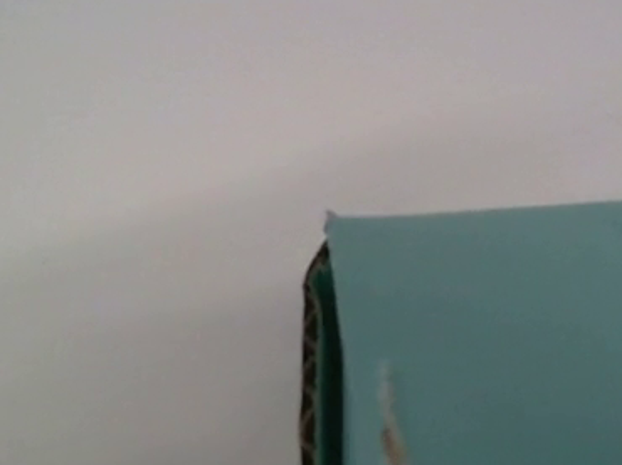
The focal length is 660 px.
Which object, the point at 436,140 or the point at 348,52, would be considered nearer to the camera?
the point at 436,140

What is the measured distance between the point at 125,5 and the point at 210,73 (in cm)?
6.1

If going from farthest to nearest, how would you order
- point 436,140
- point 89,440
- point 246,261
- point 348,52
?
point 348,52
point 436,140
point 246,261
point 89,440

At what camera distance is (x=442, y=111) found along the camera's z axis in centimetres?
21.7

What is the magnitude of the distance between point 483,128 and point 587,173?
35 mm

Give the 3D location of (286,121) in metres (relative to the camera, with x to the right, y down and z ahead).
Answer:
(-0.008, -0.036, 0.219)

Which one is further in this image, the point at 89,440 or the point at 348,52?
the point at 348,52

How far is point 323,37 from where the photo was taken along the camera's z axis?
247 mm

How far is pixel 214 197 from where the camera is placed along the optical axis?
20.0 cm

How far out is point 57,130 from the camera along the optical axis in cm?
22.5

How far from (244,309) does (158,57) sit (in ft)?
0.386

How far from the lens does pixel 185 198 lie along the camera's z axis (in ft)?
0.657

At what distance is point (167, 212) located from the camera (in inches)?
7.77

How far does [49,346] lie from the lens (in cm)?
17.0

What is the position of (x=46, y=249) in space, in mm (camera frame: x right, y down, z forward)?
(-76, 5, 191)

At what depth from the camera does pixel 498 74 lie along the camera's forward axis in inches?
8.99

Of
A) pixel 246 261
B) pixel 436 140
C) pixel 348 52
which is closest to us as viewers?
pixel 246 261

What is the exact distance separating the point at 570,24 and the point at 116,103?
0.166 metres

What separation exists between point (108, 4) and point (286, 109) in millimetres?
102

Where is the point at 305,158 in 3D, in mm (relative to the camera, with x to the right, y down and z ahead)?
(-2, -23, 208)

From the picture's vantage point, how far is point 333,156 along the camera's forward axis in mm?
207

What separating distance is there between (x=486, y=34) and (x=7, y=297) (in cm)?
18.3

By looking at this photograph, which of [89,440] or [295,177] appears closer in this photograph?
[89,440]
